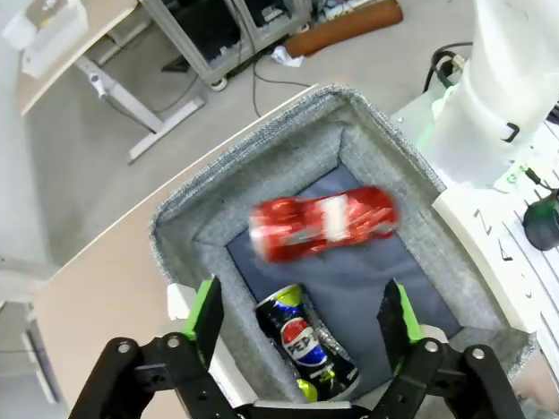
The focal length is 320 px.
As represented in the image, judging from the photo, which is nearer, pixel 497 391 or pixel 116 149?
pixel 497 391

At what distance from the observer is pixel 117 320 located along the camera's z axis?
0.372m

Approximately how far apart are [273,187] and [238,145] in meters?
0.081

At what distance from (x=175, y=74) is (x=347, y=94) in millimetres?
1593

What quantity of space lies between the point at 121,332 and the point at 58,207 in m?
1.620

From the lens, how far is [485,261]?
0.661ft

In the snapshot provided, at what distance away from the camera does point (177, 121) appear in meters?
1.465

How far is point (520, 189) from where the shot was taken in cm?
40.5

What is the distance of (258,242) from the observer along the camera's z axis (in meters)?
0.261

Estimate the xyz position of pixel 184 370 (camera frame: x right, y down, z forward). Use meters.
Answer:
(-0.028, 0.047, 0.085)

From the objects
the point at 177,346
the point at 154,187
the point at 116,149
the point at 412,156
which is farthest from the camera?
the point at 116,149

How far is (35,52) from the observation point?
934 mm

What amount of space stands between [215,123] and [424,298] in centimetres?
132.1

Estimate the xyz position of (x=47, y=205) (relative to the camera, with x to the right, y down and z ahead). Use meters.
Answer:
(-1.397, -0.030, 1.607)

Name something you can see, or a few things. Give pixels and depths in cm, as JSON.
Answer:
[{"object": "red can", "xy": [325, 224], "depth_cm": 27.4}, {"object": "basket", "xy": [260, 166], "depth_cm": 30.9}, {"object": "blue can", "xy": [304, 340], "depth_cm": 26.3}]

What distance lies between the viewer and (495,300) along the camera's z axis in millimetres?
243

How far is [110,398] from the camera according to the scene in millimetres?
71

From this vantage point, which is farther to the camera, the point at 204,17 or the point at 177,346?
the point at 204,17
